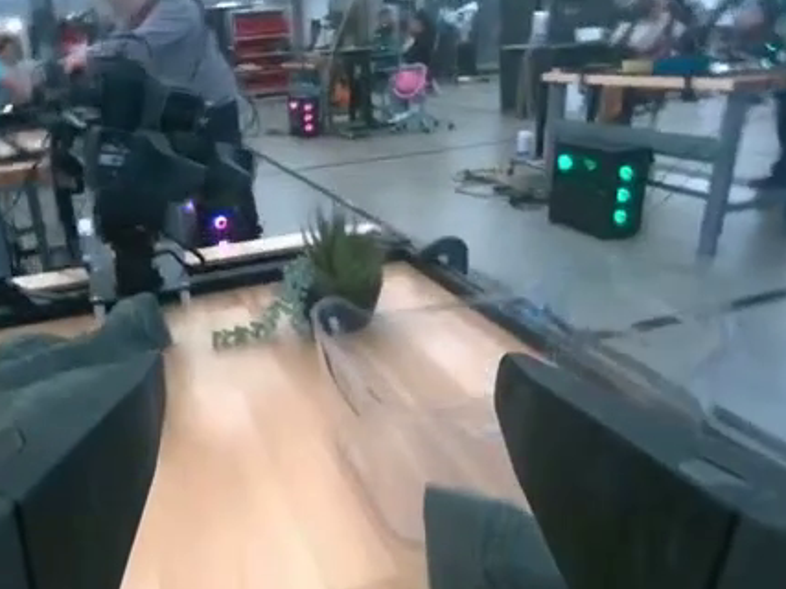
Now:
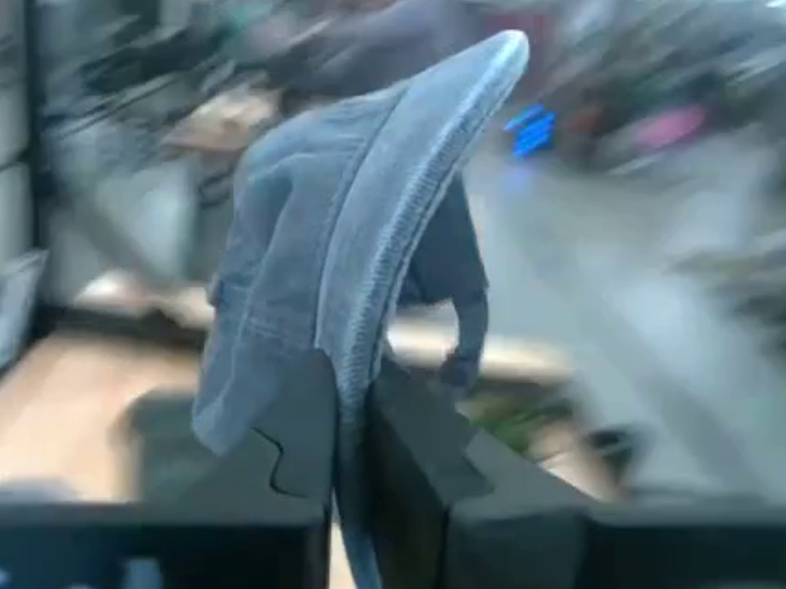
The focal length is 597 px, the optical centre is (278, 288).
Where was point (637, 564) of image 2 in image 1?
on the gripper
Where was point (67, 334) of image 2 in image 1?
out of view
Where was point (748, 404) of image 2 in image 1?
[542, 278]
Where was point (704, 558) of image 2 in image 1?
on the gripper
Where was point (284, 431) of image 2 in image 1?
on the gripper
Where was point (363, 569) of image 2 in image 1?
on the gripper
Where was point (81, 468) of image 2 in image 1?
out of view
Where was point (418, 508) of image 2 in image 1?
on the gripper
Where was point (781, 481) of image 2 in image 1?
[584, 324]
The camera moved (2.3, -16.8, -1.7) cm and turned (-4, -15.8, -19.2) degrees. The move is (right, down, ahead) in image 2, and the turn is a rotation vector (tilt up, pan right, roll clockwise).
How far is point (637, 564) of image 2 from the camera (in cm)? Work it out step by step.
In image 1: it moves with the camera, so can't triangulate
Estimated depth ≈ 3.5 cm
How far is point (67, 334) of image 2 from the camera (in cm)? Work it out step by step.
In image 1: out of view, so can't triangulate
Estimated depth ≈ 81.0 cm
